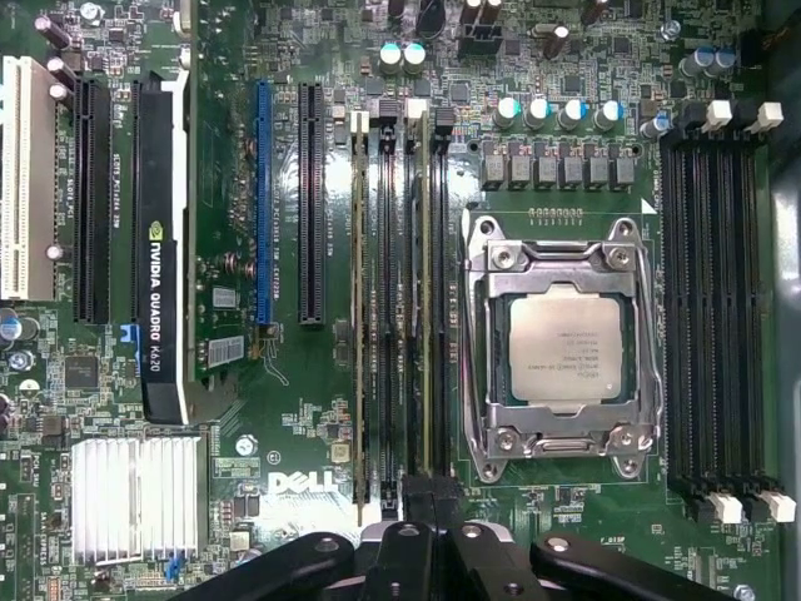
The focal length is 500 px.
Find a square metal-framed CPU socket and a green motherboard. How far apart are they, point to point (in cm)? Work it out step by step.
Square metal-framed CPU socket: at (560, 374), depth ≈ 18.7 cm
Green motherboard: at (282, 309), depth ≈ 19.0 cm
Gap in the image plane ≈ 10.8 cm
Depth gap = 19.0 - 18.7 = 0.3 cm
Straight-line distance = sqrt(gap in the image plane^2 + depth gap^2) = sqrt(10.8^2 + 0.3^2) = 10.8 cm
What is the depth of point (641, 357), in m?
0.194
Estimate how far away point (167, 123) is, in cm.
12.0
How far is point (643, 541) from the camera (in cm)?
19.4
